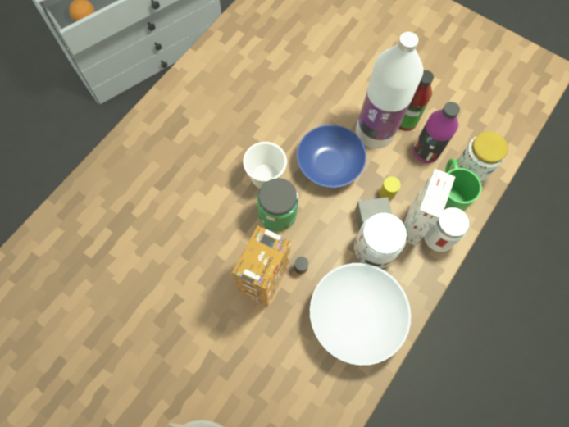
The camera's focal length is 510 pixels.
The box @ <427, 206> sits 89.3cm from the camera.
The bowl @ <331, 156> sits 111.1cm from the camera.
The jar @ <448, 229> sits 95.4cm from the camera.
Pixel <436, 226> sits 97.4cm from the camera.
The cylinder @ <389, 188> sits 103.7cm from the camera.
